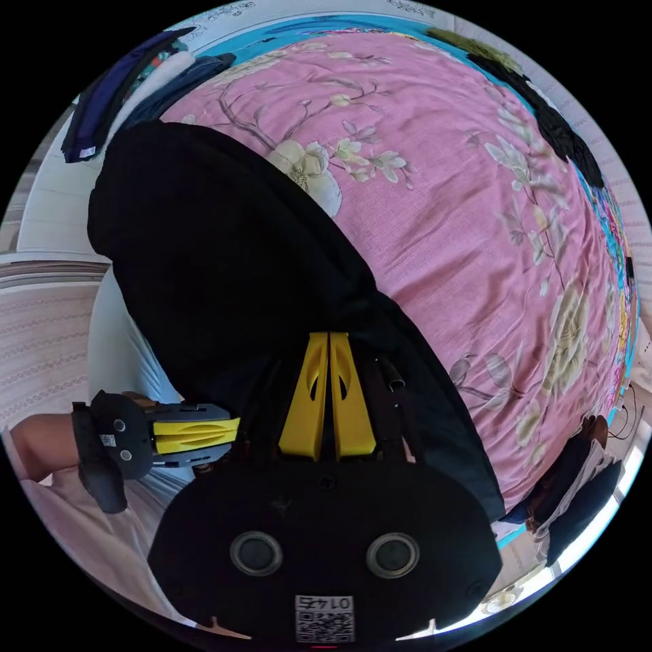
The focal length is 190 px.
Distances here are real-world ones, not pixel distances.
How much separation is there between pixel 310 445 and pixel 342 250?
0.121 metres

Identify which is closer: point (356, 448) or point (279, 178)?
point (356, 448)

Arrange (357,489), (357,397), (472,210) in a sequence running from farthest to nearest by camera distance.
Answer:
(472,210), (357,397), (357,489)

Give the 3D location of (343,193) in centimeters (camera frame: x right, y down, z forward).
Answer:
(1.2, -10.8, 12.5)

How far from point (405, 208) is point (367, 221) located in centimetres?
3.5

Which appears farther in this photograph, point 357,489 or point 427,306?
point 427,306

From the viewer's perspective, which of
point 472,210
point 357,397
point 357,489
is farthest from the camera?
point 472,210

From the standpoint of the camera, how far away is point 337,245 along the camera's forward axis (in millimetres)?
128

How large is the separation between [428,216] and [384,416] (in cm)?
15.2

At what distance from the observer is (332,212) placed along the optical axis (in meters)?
0.129

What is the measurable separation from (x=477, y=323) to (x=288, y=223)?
17.6 cm

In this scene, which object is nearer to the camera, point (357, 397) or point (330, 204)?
point (357, 397)

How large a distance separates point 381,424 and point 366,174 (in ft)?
0.563

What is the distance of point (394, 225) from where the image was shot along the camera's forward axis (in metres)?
0.128

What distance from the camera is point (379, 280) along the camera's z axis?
139 millimetres

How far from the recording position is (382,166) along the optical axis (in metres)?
0.119

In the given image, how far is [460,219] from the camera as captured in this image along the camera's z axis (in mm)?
123

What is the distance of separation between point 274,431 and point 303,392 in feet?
0.069

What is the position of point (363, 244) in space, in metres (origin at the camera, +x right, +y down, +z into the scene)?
(0.027, -0.066, 0.133)

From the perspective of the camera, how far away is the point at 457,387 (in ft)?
0.488

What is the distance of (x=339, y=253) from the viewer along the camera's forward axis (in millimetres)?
128

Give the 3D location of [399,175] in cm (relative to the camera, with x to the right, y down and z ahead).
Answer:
(6.0, -13.0, 12.0)

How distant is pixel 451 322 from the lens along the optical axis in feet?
0.458
